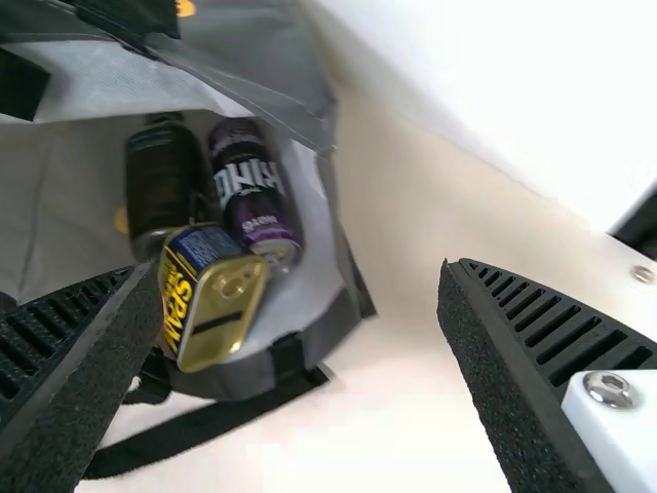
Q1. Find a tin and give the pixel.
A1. 213,293

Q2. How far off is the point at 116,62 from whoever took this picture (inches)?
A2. About 7.0 in.

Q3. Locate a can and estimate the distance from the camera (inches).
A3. 249,196, 12.6 in

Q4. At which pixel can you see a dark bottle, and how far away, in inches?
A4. 161,185, 13.3 in

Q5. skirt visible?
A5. No.

